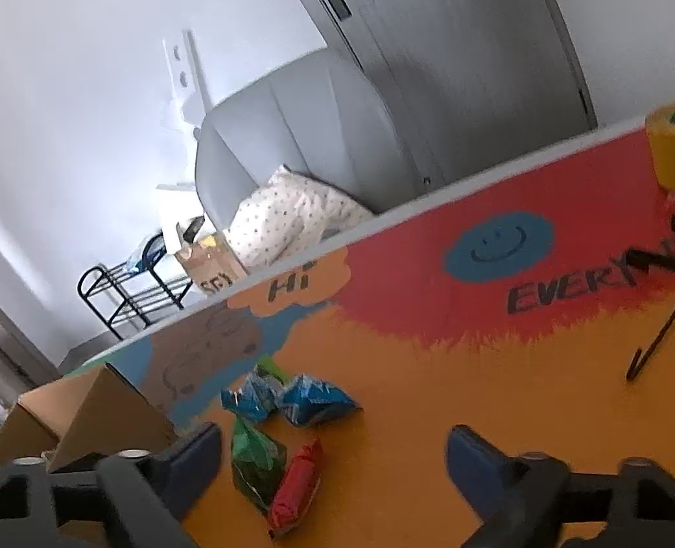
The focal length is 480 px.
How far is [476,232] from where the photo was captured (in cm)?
39.7

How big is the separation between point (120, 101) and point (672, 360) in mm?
2134

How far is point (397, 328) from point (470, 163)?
169.6 centimetres

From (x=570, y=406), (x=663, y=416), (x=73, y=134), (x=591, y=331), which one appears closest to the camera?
(x=663, y=416)

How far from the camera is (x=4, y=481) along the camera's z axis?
70mm

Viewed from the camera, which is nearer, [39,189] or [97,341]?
[39,189]

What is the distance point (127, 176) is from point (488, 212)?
201.1 centimetres

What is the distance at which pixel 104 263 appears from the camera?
234.8 centimetres

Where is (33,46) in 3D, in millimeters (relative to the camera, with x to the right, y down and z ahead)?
(-1364, -1073, 1702)

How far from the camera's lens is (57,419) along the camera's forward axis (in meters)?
0.360

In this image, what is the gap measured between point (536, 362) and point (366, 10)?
5.529 ft

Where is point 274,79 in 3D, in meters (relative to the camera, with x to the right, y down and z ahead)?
(-0.138, -0.436, 1.016)

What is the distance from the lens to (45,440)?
0.365 meters

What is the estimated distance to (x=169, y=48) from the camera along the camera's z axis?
1697 mm

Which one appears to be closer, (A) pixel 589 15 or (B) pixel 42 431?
(B) pixel 42 431

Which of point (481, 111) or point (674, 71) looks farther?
point (481, 111)

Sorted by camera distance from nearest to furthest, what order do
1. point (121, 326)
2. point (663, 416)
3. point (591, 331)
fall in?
point (663, 416) → point (591, 331) → point (121, 326)

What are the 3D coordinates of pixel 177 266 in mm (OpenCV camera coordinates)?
(-717, -41, 2093)

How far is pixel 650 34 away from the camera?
89.5 centimetres

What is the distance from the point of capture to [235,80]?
1.781m

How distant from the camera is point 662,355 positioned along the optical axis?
21.3cm

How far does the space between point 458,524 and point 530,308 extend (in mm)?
150

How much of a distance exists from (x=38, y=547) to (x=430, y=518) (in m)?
0.203
